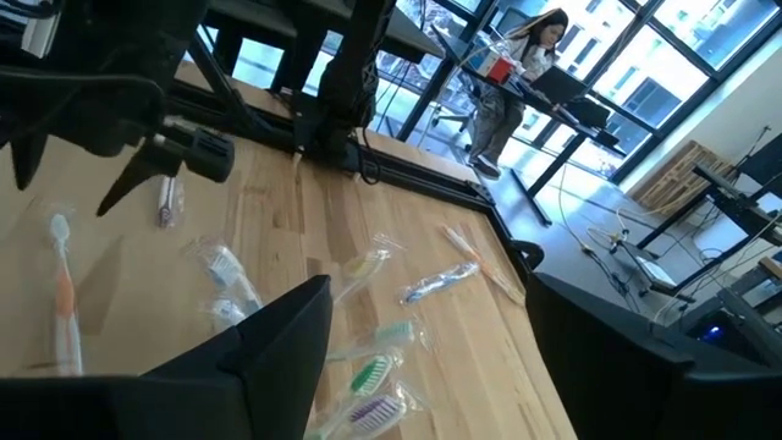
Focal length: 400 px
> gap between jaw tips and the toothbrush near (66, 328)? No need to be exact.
346 millimeters.
